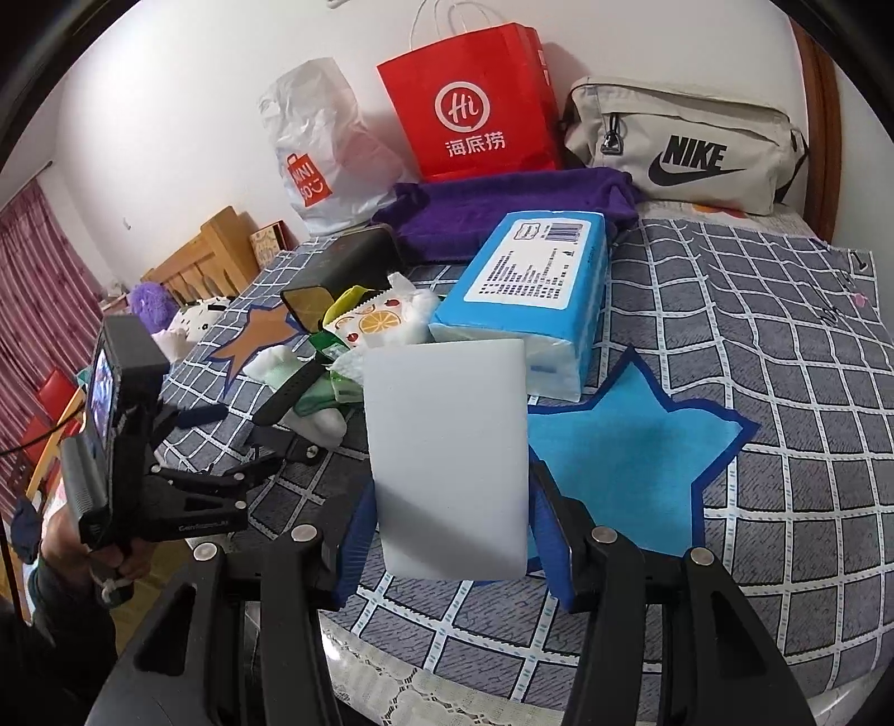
Q: Locate a blue tissue pack with one point. It may not be in the frame, in which case answer "null".
A: x=531, y=291
Q: Locate the red paper bag and estimate the distance from the camera (cm). It may not be in the frame, in which case answer "null".
A: x=475, y=101, 36.9 cm
Q: Give the pixel coordinates of a white plastic bag. It may not be in the frame, in which case answer "null".
A: x=319, y=151
Q: Locate a white foam block and estimate the distance from the camera (cm). It may not be in the frame, in which case answer "null".
A: x=447, y=447, 10.1 cm
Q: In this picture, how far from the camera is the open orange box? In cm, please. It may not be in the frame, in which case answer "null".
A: null
